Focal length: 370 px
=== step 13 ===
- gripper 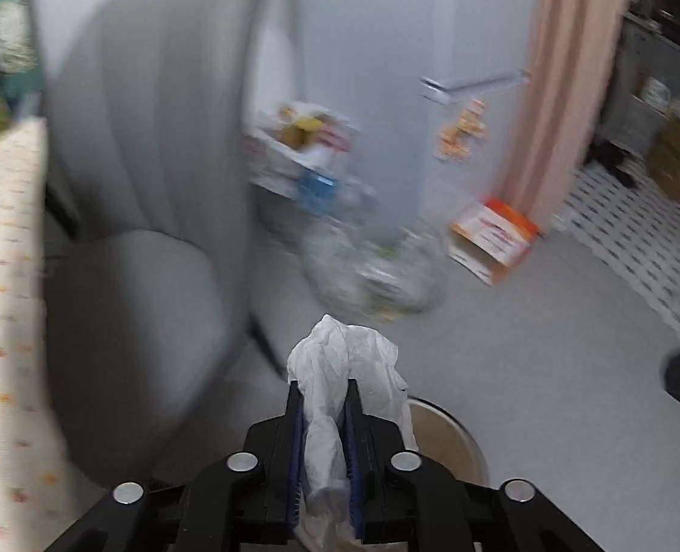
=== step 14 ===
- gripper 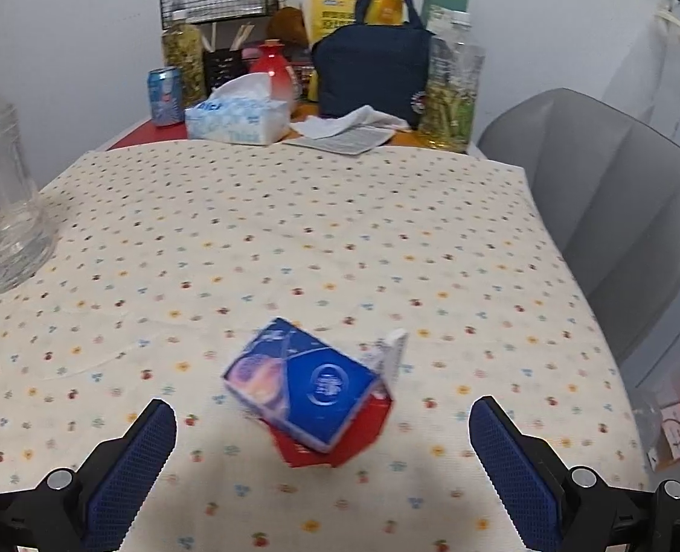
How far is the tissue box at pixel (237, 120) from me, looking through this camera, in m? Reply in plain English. The estimated depth of the tissue box at pixel (237, 120) from the camera is 0.476 m.
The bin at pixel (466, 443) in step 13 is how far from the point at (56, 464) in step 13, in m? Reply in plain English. The estimated distance from the bin at pixel (466, 443) in step 13 to the point at (56, 464) in step 13 is 0.429 m.
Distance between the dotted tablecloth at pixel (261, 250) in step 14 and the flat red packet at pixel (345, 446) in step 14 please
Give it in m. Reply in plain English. The dotted tablecloth at pixel (261, 250) in step 14 and the flat red packet at pixel (345, 446) in step 14 are 0.186 m apart.
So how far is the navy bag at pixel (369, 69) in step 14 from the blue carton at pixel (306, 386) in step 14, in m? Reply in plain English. The vector from the navy bag at pixel (369, 69) in step 14 to the blue carton at pixel (306, 386) in step 14 has a length of 0.552 m.
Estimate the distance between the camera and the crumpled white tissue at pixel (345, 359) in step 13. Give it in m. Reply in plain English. The camera is separated from the crumpled white tissue at pixel (345, 359) in step 13 by 0.124 m.
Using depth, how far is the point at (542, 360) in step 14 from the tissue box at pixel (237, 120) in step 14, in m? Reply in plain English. Measured in 3D, the distance from the point at (542, 360) in step 14 to the tissue box at pixel (237, 120) in step 14 is 0.467 m.
